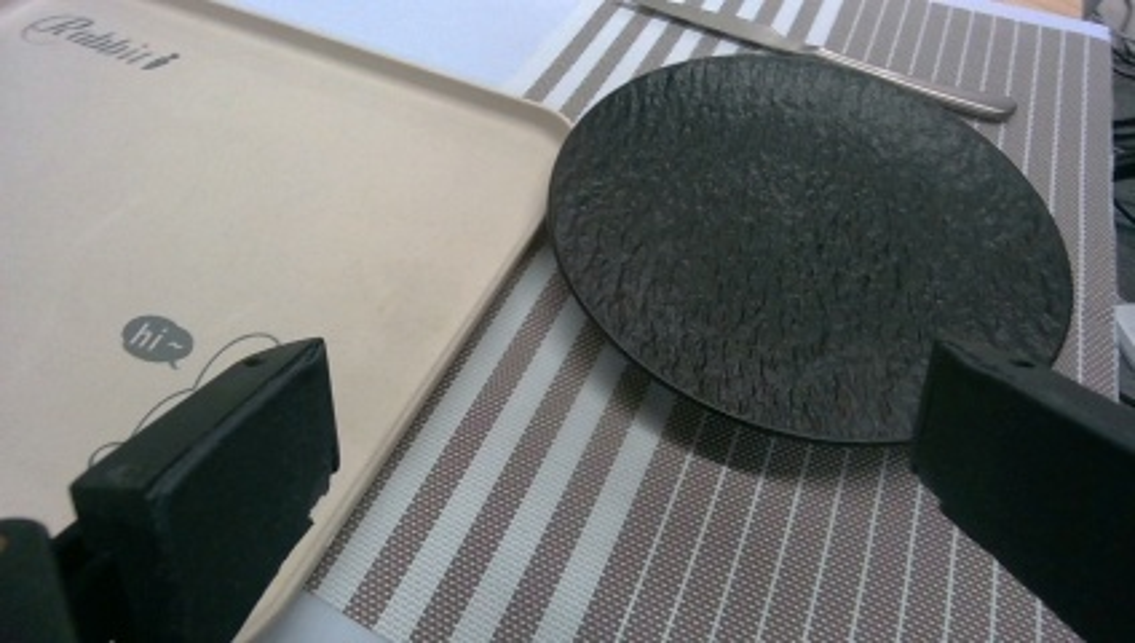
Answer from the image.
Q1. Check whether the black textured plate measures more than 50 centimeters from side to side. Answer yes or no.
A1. no

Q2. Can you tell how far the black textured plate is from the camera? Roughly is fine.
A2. 25 centimeters

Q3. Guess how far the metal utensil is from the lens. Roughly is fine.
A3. 31 centimeters

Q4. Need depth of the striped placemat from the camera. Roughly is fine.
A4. 20 centimeters

